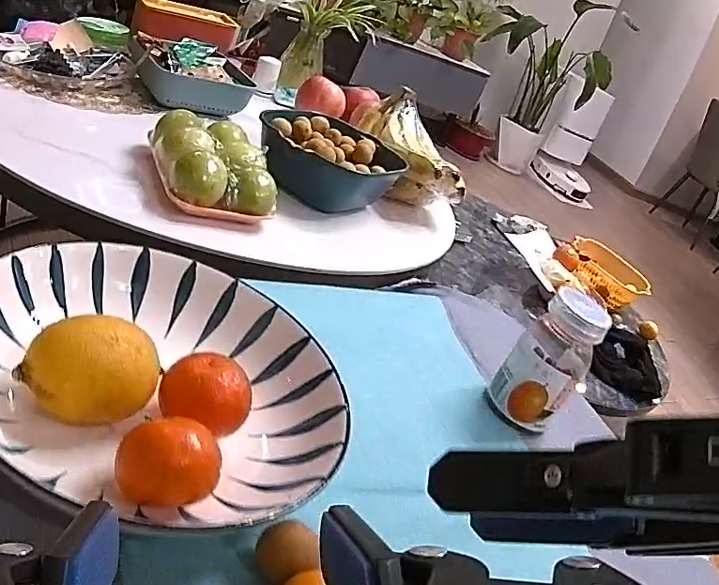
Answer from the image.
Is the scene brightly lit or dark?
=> Brightly lit
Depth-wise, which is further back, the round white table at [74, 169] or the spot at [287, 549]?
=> the round white table
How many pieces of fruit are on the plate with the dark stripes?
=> Three
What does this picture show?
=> A robot gripper's view of a living room with a striped plate of fruit and a clear jar in front, and a white table holding more fruit and containers behind them.
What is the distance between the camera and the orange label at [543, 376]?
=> 410 mm
